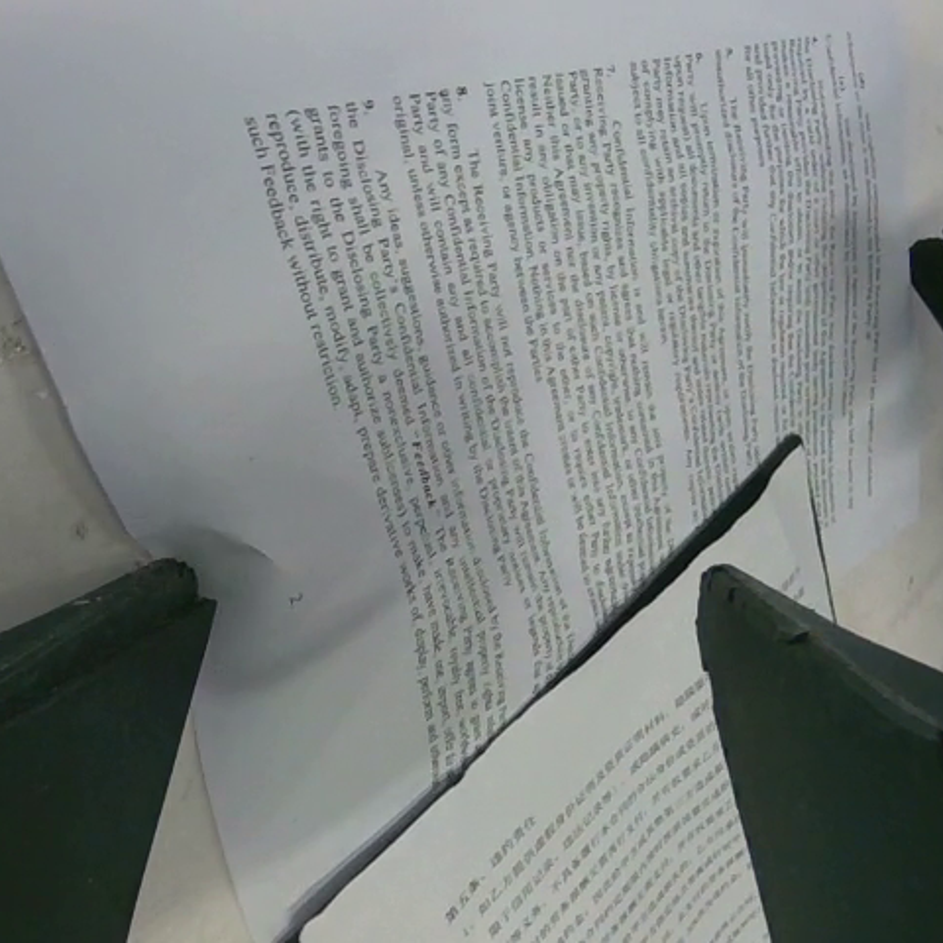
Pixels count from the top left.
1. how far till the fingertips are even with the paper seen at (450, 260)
0.067 m
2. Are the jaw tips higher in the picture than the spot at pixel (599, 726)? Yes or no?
yes
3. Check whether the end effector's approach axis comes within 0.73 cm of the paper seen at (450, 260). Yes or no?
no
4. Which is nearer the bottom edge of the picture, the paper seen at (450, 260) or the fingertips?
the fingertips
